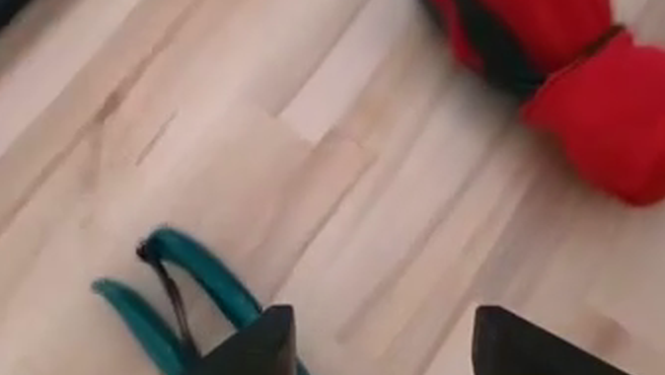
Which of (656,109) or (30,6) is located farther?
(30,6)

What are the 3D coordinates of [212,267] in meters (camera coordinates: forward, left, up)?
(0.255, 0.048, -0.032)

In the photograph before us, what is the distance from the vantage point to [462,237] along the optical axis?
11.32 inches

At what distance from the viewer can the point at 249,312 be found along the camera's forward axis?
0.820ft

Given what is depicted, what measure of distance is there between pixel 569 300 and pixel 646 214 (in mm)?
59

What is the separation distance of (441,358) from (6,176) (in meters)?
0.207

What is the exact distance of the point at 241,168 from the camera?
0.292 meters

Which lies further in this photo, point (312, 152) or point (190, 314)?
point (312, 152)

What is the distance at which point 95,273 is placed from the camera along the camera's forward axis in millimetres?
271

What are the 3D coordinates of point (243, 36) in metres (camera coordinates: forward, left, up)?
(0.317, 0.043, 0.073)

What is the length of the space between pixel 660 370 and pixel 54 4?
32.8cm

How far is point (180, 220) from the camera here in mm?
282

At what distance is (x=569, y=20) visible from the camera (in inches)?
10.90

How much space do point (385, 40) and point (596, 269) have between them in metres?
0.148

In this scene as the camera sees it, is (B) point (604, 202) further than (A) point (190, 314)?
Yes

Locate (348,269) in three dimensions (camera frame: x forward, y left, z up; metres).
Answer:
(0.279, -0.007, -0.036)

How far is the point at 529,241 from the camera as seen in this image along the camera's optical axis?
289 mm

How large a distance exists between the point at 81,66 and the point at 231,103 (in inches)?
2.90

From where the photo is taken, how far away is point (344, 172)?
295mm

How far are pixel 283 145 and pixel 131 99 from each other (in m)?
0.074

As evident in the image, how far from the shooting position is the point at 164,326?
25.3cm
